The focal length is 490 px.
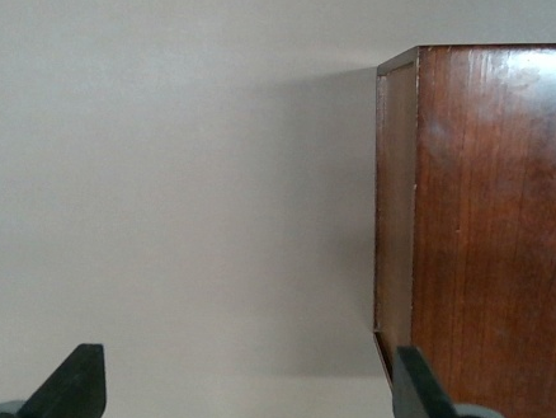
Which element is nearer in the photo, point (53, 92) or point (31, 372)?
point (53, 92)

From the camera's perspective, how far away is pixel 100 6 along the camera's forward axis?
1.929ft

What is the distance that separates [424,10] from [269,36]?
187 mm

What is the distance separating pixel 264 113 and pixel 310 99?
0.193ft

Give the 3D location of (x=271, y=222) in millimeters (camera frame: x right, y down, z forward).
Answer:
(-9, 17, 633)

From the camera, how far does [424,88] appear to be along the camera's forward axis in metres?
0.387

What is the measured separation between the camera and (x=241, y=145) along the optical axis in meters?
0.615

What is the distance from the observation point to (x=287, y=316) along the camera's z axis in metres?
0.658

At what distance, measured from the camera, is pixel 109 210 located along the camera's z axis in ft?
2.098

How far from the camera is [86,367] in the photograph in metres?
0.139

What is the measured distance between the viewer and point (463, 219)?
40.8 centimetres

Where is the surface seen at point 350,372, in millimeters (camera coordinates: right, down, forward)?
(98, 219, 670)

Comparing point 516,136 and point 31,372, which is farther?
point 31,372

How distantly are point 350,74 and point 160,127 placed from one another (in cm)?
24.5

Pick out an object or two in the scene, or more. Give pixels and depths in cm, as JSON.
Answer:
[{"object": "box", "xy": [529, 257], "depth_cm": 41.2}]

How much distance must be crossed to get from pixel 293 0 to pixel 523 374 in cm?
46.3

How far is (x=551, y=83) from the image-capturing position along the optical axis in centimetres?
38.3
